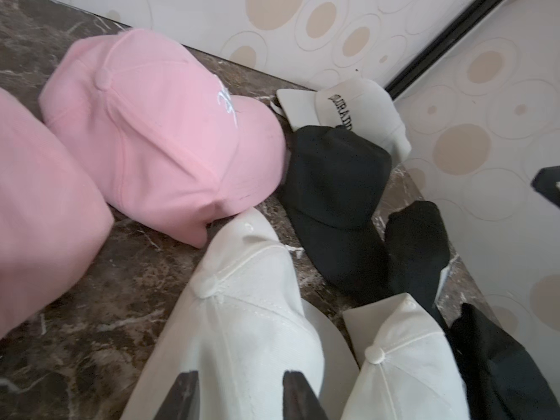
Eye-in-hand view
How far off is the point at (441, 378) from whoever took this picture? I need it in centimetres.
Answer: Roughly 22.7 cm.
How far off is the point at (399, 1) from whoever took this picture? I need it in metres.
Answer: Roughly 0.590 m.
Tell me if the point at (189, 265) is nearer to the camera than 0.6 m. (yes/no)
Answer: Yes.
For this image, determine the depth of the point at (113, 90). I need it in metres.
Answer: Roughly 0.197 m.
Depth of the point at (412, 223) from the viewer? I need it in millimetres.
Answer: Roughly 372 mm.
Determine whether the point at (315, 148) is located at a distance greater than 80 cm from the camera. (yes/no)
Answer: No.
